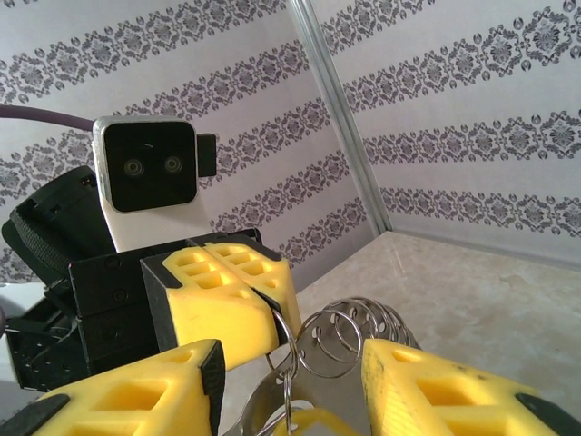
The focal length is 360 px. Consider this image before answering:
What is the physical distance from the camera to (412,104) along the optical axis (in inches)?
27.22

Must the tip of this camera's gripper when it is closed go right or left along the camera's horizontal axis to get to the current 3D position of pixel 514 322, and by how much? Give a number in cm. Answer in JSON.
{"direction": "right", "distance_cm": 31.7}

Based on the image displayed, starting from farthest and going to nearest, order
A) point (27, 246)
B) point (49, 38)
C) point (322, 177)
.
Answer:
point (322, 177) > point (49, 38) > point (27, 246)

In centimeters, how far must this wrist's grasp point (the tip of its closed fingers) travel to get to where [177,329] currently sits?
4.9

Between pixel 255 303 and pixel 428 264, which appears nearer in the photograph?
pixel 255 303

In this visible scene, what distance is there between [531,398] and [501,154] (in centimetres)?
62.6

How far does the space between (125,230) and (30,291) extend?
0.557 ft

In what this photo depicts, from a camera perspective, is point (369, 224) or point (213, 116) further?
point (369, 224)

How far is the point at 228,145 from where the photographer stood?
2.505ft

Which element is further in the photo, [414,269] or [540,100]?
[414,269]

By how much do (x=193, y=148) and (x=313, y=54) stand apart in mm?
723

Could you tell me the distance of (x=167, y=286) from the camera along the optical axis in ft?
0.415

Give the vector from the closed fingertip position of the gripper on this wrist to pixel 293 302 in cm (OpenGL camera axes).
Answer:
(0.0, 0.6, -3.7)

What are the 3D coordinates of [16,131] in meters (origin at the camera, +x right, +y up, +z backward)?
(-0.464, 0.153, -0.597)

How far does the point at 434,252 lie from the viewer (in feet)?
2.427

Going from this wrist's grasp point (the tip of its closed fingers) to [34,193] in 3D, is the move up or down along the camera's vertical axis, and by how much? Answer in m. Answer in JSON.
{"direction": "up", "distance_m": 0.052}

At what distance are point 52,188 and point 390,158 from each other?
0.724 metres

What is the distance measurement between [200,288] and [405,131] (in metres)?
0.704

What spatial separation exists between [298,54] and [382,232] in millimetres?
491

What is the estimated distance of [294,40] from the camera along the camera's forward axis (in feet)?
2.615

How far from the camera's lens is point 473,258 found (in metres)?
0.667

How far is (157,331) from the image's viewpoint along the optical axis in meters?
0.144

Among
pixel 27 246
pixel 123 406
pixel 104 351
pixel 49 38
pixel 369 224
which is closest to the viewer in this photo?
pixel 123 406

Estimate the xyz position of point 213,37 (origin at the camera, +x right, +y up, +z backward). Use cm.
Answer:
(-15.6, 37.4, -72.1)

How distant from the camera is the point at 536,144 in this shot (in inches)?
20.97

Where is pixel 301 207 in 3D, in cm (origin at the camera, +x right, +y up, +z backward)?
(2.7, 3.4, -86.2)

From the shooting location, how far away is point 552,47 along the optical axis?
0.456 metres
